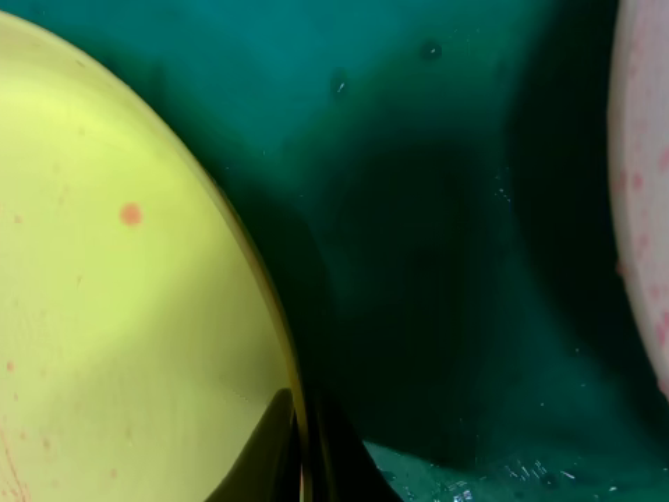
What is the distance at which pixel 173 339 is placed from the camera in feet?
0.344

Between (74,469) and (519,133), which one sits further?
(74,469)

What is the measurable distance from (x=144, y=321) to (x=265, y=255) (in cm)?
3.6

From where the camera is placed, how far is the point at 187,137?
99mm

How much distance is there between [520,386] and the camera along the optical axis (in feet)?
0.298

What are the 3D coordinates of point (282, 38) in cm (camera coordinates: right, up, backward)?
(-1.1, 4.4, -9.2)

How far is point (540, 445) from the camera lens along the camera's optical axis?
92 millimetres

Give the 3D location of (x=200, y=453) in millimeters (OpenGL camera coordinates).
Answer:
(-33, -50, -109)

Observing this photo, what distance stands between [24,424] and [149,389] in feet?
0.152

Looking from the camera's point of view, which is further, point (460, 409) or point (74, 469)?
point (74, 469)

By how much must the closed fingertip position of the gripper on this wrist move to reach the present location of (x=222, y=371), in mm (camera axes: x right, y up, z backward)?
(-19, 7, -8)

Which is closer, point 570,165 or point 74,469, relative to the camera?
point 570,165

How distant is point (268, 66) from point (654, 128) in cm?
6.8

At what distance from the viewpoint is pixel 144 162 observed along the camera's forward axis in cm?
9.9

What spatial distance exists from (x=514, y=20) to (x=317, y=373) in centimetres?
7.9

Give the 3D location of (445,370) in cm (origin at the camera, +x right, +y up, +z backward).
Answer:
(2.2, -2.4, -9.4)

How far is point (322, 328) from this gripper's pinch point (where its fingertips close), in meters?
0.019

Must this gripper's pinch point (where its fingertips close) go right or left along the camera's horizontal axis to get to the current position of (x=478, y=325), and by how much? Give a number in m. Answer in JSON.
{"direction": "right", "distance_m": 0.035}

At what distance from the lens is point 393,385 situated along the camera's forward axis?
0.318ft

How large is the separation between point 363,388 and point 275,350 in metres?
0.021

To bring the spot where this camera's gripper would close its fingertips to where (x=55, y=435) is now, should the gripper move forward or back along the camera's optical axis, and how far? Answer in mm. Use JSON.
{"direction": "forward", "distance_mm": 25}

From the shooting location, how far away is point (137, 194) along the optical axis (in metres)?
0.101

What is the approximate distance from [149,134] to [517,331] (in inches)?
3.44

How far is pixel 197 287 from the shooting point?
0.330 feet

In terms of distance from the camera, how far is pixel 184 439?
109mm
